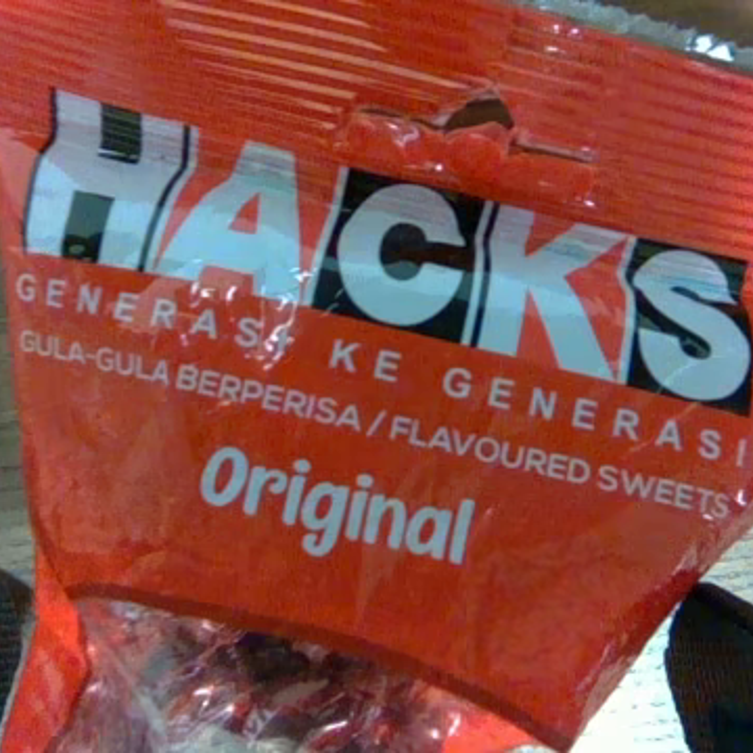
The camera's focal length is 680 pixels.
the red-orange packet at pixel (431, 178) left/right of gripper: right
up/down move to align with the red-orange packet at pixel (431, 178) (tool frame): up by 58 mm
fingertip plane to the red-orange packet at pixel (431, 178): 11 mm
